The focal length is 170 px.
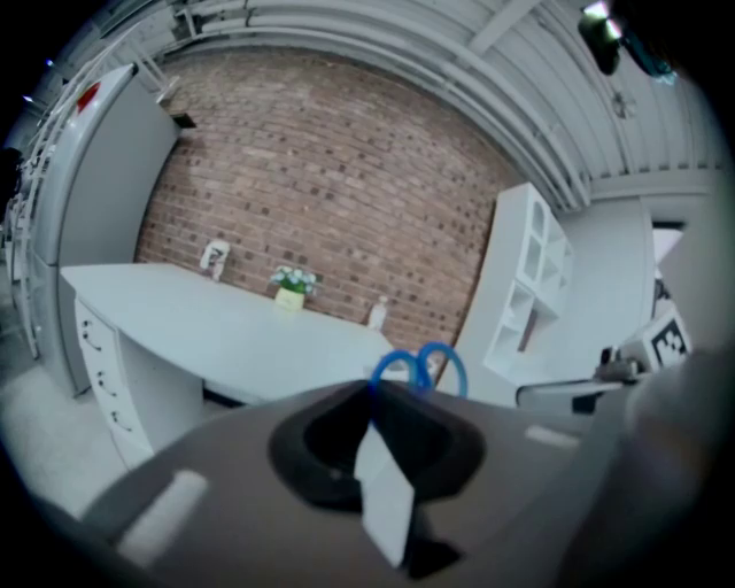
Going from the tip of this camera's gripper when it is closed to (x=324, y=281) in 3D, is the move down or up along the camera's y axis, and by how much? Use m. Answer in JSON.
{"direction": "up", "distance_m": 0.116}

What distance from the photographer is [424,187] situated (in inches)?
35.18

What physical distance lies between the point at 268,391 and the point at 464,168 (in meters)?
1.492

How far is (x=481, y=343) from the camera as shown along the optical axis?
2.805ft

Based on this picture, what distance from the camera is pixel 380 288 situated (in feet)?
3.008

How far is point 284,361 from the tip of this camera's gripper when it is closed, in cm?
33.2

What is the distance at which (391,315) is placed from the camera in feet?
3.129

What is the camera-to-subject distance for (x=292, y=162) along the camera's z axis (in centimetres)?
70.9

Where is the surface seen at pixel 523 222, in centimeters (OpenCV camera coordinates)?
(89.5, -42.1, 76.3)

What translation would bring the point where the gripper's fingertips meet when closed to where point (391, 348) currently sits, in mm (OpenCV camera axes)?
(82, 166, 571)

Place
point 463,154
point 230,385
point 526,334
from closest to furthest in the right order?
point 230,385, point 463,154, point 526,334

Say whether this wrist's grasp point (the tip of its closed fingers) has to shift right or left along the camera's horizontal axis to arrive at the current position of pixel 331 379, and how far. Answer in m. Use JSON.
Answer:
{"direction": "left", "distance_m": 0.090}

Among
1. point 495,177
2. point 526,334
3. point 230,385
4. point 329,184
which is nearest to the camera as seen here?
point 230,385

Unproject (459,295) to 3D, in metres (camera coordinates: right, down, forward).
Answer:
(0.596, 0.007, 1.056)

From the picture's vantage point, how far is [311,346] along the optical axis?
1.575 ft

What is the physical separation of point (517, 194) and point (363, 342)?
4.234 ft

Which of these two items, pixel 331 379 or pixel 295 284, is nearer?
pixel 331 379

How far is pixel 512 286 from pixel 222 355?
3.917 ft

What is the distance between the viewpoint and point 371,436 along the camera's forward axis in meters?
0.496

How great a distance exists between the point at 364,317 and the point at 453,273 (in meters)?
0.614

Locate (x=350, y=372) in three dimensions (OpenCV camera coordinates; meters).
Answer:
(-0.044, 0.195, 0.408)

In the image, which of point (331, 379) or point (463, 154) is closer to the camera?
point (331, 379)

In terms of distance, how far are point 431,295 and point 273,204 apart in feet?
3.225

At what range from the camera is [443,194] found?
0.929 m

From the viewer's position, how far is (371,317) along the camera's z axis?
842 millimetres

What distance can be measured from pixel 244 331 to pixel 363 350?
37.3cm

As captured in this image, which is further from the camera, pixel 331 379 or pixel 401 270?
pixel 401 270
